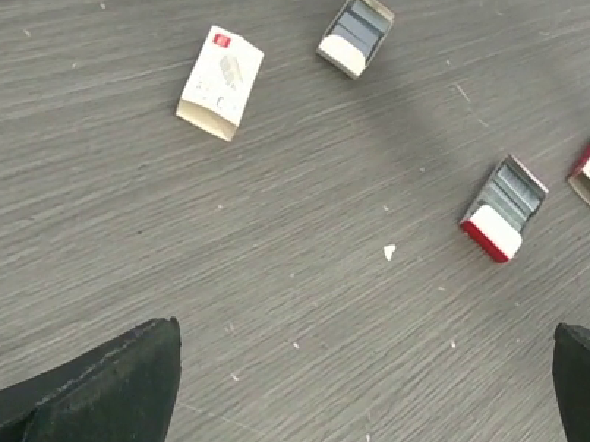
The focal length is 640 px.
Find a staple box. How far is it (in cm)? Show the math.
Pixel: (356, 32)
Edge pixels: (334, 17), (378, 49)
Apparent size = √((378 - 334)² + (49 - 17)²) = 54 px
Real size ≈ 3.3 cm
Distance from the camera = focal length · real size / apparent size = 640 · 3.3 / 54 = 39.1 cm
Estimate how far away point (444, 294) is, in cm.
36.4
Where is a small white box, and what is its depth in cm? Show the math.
Pixel: (210, 106)
Edge pixels: (192, 71), (249, 95)
Apparent size = √((249 - 192)² + (95 - 71)²) = 62 px
Real size ≈ 3.0 cm
Distance from the camera = focal length · real size / apparent size = 640 · 3.0 / 62 = 31.0 cm
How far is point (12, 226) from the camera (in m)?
0.260
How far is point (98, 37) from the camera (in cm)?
31.5
